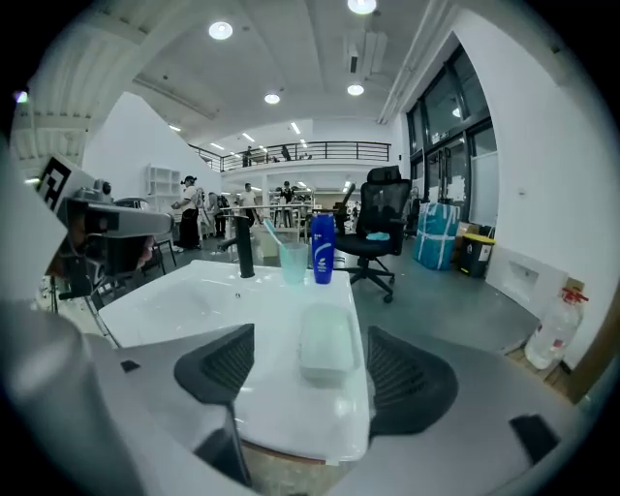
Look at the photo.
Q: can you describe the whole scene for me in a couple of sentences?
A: a gripper is reaching over a white sink with a black faucet, a cup, a blue bottle and a pale soap box on it. behind it is a big bright workshop-like room with a black office chair, some packages along the right side, and people standing around in the background under a railed upper level.
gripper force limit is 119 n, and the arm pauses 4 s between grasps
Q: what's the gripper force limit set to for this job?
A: 119 n
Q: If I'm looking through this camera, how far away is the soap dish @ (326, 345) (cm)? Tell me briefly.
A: Around 19.4 centimetres.
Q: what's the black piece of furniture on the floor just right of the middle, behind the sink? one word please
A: chair
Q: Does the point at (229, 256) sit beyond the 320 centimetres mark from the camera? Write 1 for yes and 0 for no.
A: 0
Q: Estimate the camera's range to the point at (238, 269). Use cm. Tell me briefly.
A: The depth is 45.4 centimetres.
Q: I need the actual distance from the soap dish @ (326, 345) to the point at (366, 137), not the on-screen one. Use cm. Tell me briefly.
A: 670.7 centimetres
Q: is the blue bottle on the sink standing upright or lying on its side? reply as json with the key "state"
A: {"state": "upright"}
